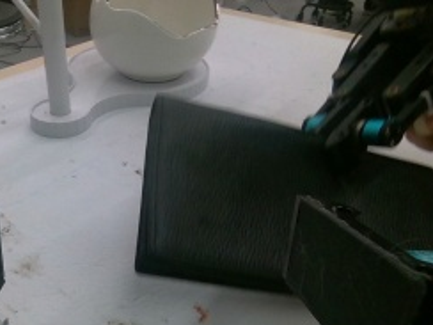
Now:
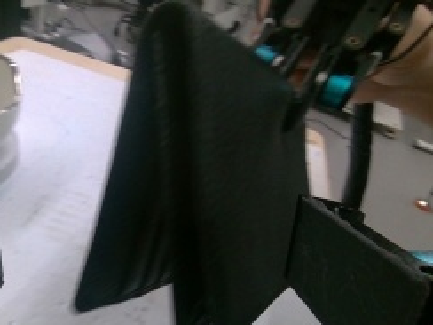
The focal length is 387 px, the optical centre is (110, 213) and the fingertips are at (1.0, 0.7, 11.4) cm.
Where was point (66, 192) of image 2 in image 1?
[251, 106]
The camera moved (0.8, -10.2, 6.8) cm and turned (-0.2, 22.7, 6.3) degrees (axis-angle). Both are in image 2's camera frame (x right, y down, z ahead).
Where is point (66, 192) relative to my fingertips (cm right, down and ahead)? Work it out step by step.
Match in image 1: (251, 106)
Lens distortion: small
With the camera's turn undone = (251, 106) rotated by (0.2, -22.7, -6.3) degrees = (80, 105)
Parallax in y = 105 - 192 = -87 px
Pixels from centre = 105 - 213 = -108 px
Depth = (focal length * move down - pixels from centre * move ahead) / parallax = (387 * (-10.2) - (-108) * 6.8) / (-87) = (-3947.4 - (-734.4)) / (-87) = -3213 / (-87) = 36.9 cm
Right of the camera = (x - centre x) * depth / focal length = (66 - 110) * 36.9 / 387 = -4.2 cm
Down from the camera = (y - centre y) * depth / focal length = (192 - 213) * 36.9 / 387 = -2.0 cm
From the fingertips = (right, down, depth) - fingertips = (-4.2, -2.0, 36.9) - (1.0, 0.7, 11.4) = (-5.2, -2.7, 25.5) cm
Between the fingers? no
